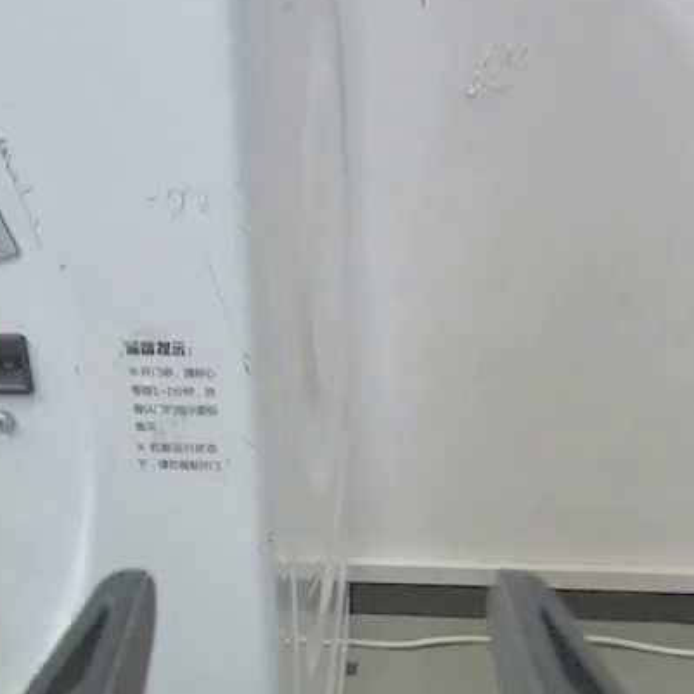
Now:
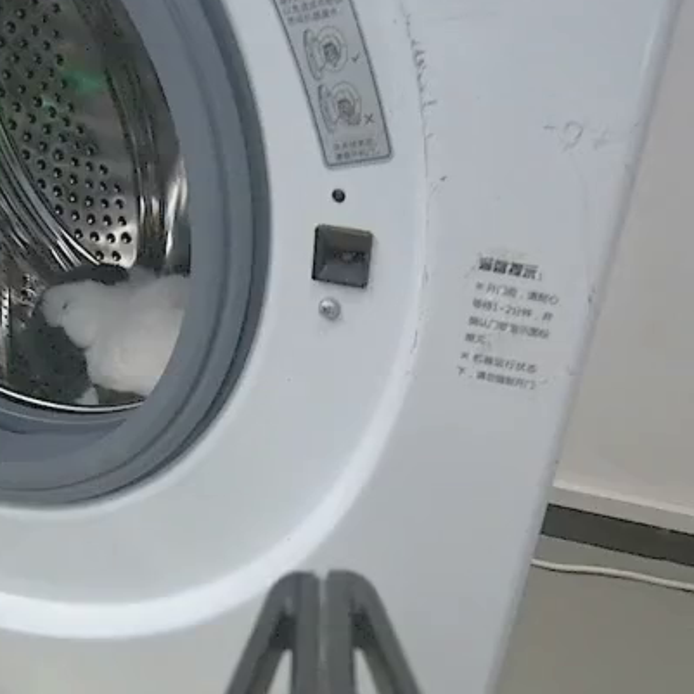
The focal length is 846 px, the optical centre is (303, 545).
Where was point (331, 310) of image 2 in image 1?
[4, 422]
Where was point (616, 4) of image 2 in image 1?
[179, 66]
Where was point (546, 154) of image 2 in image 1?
[157, 226]
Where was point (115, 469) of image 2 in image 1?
out of view
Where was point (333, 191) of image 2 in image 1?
out of view
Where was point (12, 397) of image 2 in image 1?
out of view
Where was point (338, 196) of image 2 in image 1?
out of view
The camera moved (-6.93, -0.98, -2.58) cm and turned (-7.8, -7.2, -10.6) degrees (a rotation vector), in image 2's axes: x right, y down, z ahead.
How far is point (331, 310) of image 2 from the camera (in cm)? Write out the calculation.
Match in image 1: (4, 422)
Lens distortion: small
Corrected for the turn = (4, 422) rotated by (7.8, 7.2, 10.6) degrees = (149, 264)
Shift in x = 149 − 331 = -182 px
Pixels from centre = 149 − 303 = -154 px
Depth = (focal length × move right − pixels from centre × move ahead) / shift = (846 × (-6.93) − (-154) × (-2.58)) / (-182) = (-5862.78 − 397.32) / (-182) = -6260.1 / (-182) = 34.4 cm
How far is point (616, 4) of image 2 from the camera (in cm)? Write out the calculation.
Match in image 1: (179, 66)
Lens distortion: too large to triangulate
Estimated depth ≈ 24.3 cm
